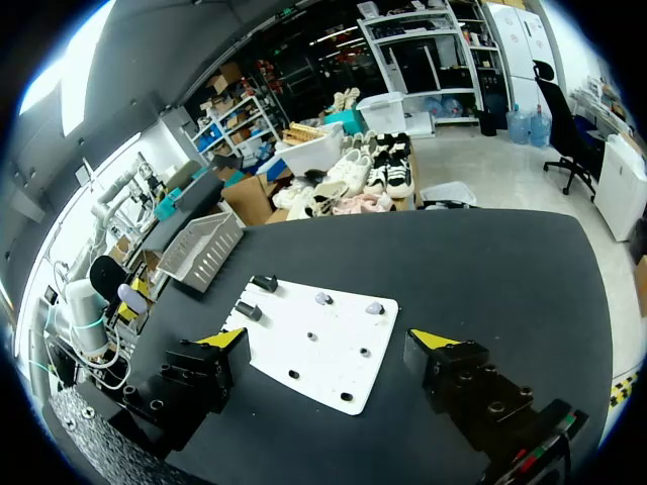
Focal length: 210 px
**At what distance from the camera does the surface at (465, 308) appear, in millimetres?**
Roughly 226mm

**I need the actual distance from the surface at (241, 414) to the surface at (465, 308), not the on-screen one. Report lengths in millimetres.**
Roughly 357mm

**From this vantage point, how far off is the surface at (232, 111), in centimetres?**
Roughly 281.1cm

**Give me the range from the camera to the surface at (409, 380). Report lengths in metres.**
Roughly 0.201m

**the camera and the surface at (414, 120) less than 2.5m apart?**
Yes

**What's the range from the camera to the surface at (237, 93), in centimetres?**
Roughly 260.2cm

